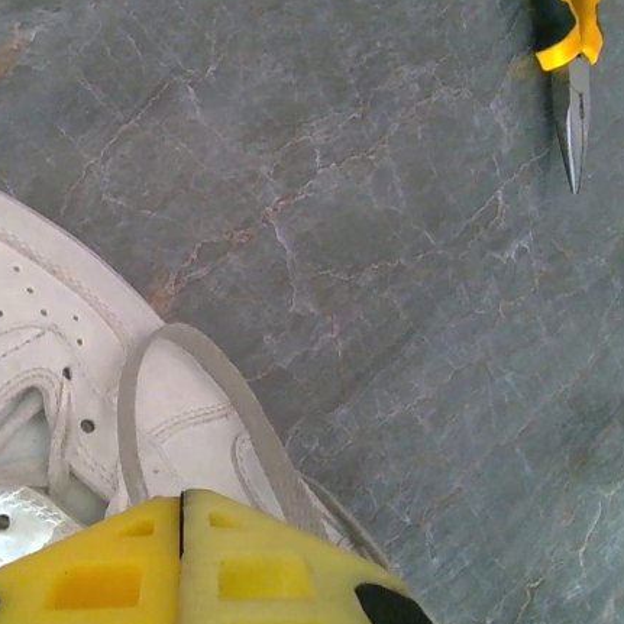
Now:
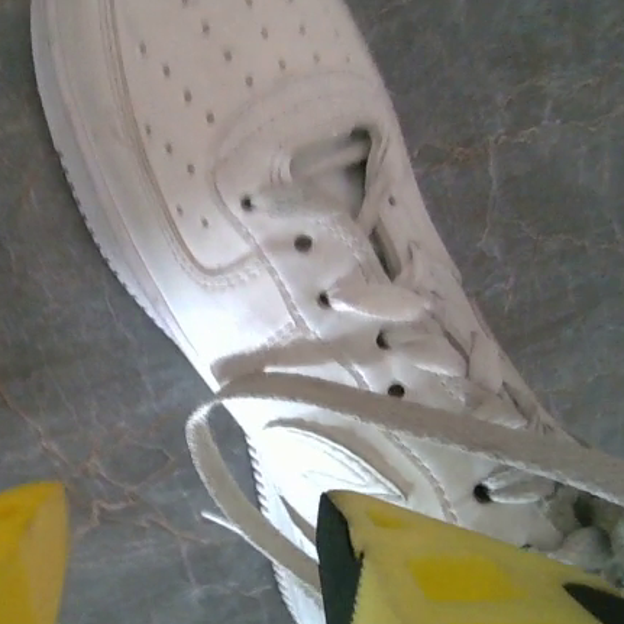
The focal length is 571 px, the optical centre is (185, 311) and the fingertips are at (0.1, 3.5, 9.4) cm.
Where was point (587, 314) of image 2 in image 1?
[424, 324]
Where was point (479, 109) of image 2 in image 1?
[247, 187]
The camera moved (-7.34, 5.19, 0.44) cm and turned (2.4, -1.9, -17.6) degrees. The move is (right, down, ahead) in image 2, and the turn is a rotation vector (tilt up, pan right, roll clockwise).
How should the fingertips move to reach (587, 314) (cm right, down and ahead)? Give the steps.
Same point in image 1: (424, 324)
Lens distortion: small
Corrected for the turn = (424, 324) rotated by (-2.4, 1.9, 17.6) degrees = (428, 424)
Disparity in x = 428 - 587 = -159 px
Pixels from centre = 428 - 185 = 243 px
Depth = (focal length * move right - pixels from centre * move ahead) / disparity = (571 * (-7.34) - 243 * 0.44) / (-159) = (-4191.14 - 106.92) / (-159) = -4298.06 / (-159) = 27.0 cm
Right of the camera: about 19.2 cm
Down from the camera: about 0.2 cm
From the fingertips = (right, down, depth) - fingertips = (19.2, 0.2, 27.0) - (0.1, 3.5, 9.4) = (19.1, -3.3, 17.6) cm
Between the fingers? no
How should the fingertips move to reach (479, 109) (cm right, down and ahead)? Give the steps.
Same point in image 1: (247, 187)
Lens distortion: small
Corrected for the turn = (247, 187) rotated by (-2.4, 1.9, 17.6) degrees = (296, 238)
Disparity in x = 296 - 479 = -183 px
Pixels from centre = 296 - 185 = 111 px
Depth = (focal length * move right - pixels from centre * move ahead) / disparity = (571 * (-7.34) - 111 * 0.44) / (-183) = (-4191.14 - 48.84) / (-183) = -4239.98 / (-183) = 23.2 cm
Right of the camera: about 12.1 cm
Down from the camera: about -8.3 cm
From the fingertips = (right, down, depth) - fingertips = (12.1, -8.3, 23.2) - (0.1, 3.5, 9.4) = (12.0, -11.8, 13.8) cm
Between the fingers? no
